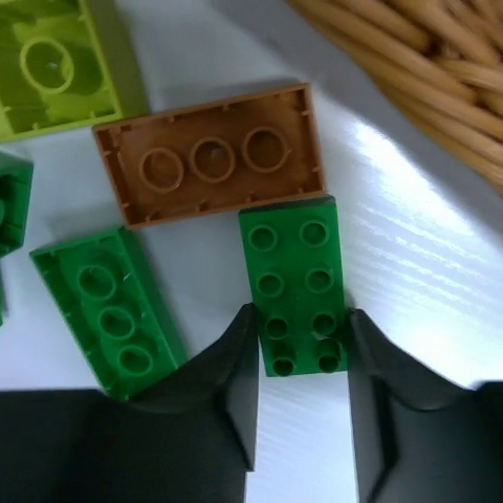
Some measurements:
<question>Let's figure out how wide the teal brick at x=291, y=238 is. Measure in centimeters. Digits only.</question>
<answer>2.9</answer>
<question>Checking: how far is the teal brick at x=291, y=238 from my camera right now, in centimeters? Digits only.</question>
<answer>12.8</answer>
